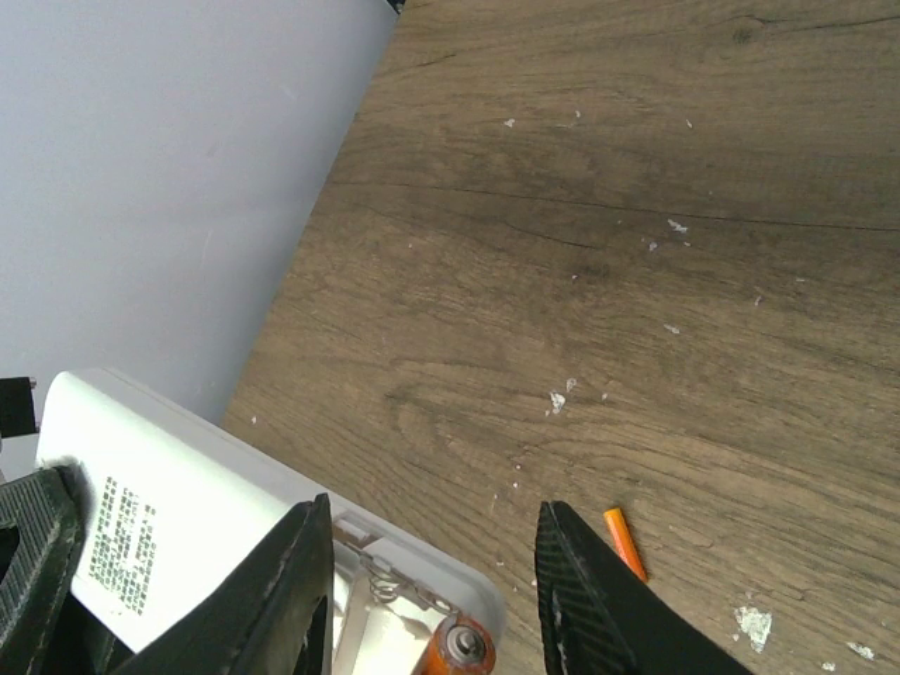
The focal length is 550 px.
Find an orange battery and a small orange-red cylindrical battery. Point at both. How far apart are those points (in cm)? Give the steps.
Orange battery: at (623, 535), depth ≈ 31.5 cm
Small orange-red cylindrical battery: at (460, 647), depth ≈ 8.9 cm
Difference across the image ≈ 11.8 cm
Depth difference = 31.5 - 8.9 = 22.6 cm
Straight-line distance = √(difference across the image² + depth difference²) = √(11.8² + 22.6²) = 25.5 cm
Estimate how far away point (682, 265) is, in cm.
35.0
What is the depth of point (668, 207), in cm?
36.6
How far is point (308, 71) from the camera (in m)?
0.61
